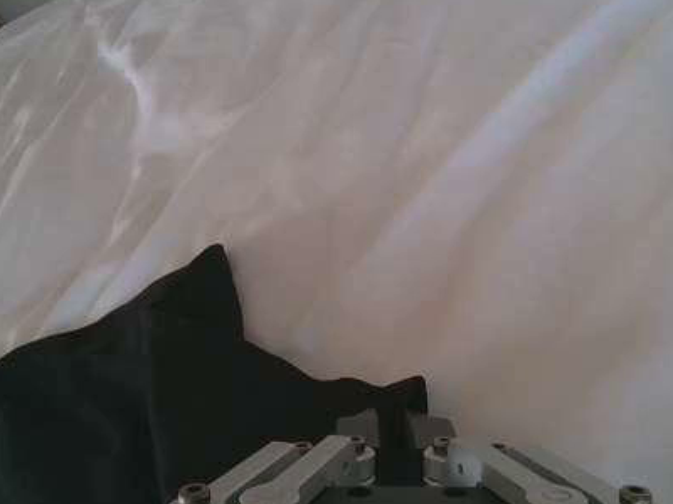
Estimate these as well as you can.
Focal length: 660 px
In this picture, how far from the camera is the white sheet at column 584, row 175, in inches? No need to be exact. The white sheet at column 584, row 175 sits about 9 inches away.
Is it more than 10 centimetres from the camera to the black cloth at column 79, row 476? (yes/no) Yes
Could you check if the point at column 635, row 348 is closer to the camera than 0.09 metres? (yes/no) No
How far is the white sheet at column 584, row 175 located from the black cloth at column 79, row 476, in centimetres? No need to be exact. Roughly 24 centimetres.
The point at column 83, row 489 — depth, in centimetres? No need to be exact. The point at column 83, row 489 sits about 27 centimetres away.
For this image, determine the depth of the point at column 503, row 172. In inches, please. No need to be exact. Somewhere near 10 inches.
